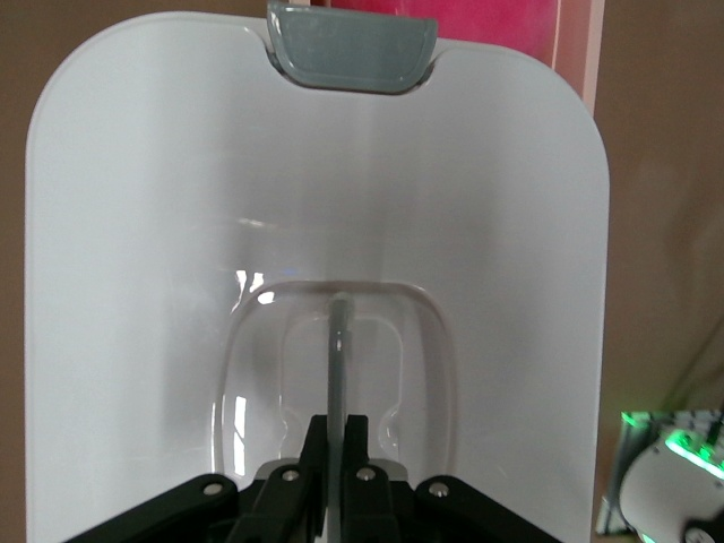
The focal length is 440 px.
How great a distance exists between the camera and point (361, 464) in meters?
0.123

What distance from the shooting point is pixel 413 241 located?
0.632 feet

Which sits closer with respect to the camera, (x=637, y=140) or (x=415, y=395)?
(x=415, y=395)

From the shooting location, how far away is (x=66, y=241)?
0.165 metres

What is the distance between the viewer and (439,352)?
19.9 centimetres

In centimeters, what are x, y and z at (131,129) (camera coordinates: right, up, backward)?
(-9.0, 5.7, -16.7)

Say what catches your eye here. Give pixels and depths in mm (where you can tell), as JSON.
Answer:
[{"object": "lid", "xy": [137, 227], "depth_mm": 174}, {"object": "clip", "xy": [351, 51], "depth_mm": 166}, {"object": "toy", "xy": [487, 17]}]

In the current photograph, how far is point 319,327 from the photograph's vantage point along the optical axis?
189mm

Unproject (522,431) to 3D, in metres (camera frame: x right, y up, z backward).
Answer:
(0.072, -0.072, -0.201)

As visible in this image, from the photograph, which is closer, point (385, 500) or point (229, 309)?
point (385, 500)

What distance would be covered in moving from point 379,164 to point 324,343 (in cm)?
8.0

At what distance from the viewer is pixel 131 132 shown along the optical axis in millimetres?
168

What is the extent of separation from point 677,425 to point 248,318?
0.688 metres

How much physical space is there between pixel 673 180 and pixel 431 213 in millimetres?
525

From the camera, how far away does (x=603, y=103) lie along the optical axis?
505 millimetres

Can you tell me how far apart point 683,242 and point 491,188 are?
1.769 feet

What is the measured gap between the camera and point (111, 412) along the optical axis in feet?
0.570

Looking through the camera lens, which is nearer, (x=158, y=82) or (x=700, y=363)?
(x=158, y=82)
